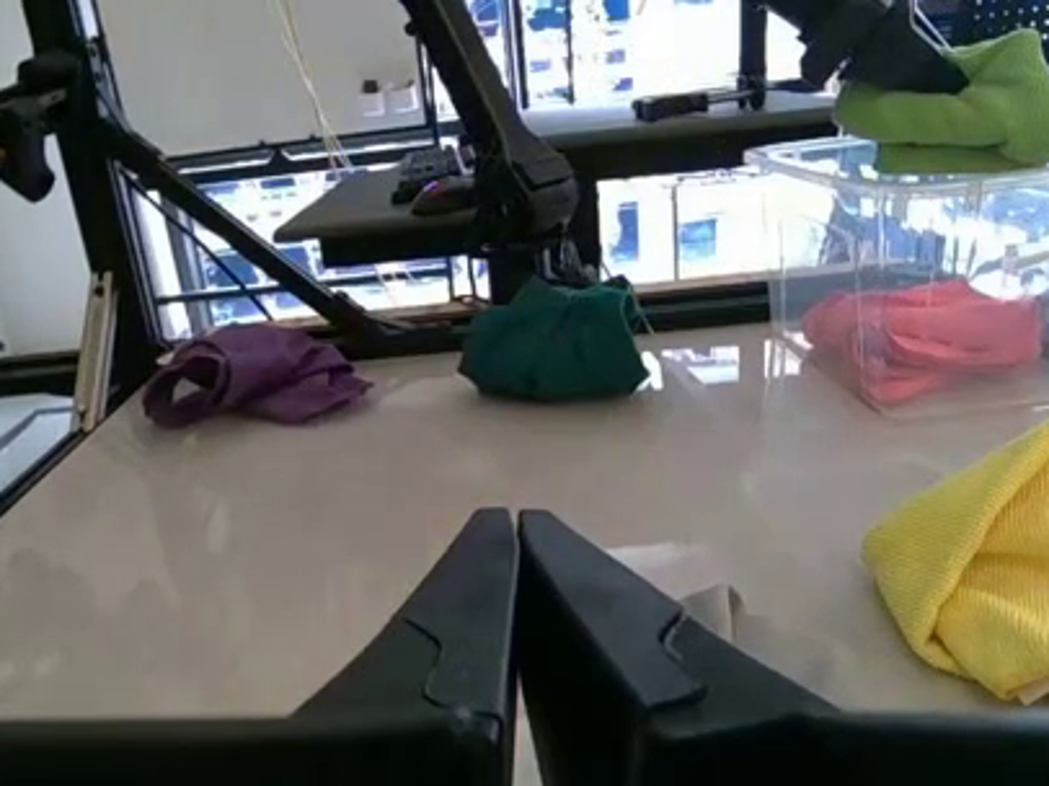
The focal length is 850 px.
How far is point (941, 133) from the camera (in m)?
0.516
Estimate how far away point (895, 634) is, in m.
0.346
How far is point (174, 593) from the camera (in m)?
0.433
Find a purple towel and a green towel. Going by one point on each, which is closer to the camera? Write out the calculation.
Purple towel: pixel (262, 371), depth ≈ 64.4 cm
Green towel: pixel (998, 127), depth ≈ 49.7 cm
Depths: 49.7 < 64.4
Closer: green towel
